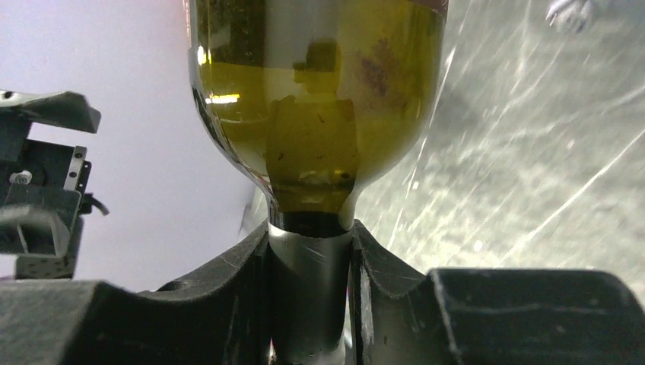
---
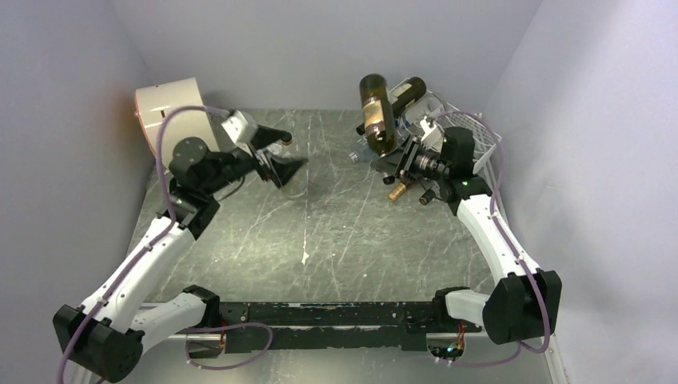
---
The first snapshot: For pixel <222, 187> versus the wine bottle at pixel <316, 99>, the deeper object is pixel <222, 187>.
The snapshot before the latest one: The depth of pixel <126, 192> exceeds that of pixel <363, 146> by 657 mm.
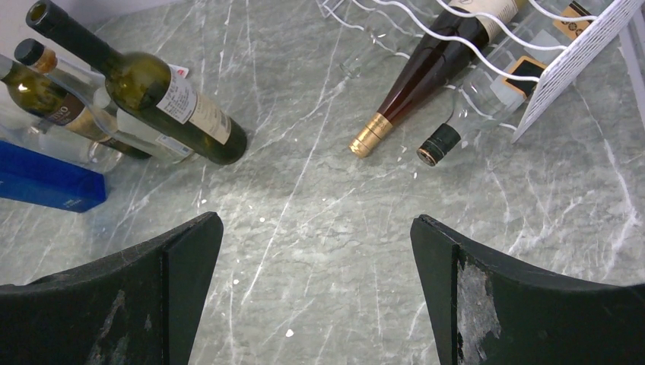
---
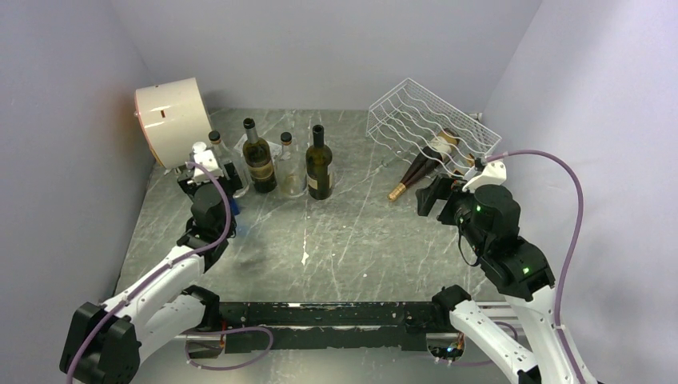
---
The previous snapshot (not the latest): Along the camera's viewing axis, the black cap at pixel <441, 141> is 385 mm out.
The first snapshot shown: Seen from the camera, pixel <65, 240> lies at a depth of 265 mm.
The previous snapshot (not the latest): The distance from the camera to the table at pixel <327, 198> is 465 mm.
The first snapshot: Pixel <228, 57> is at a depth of 76 mm.
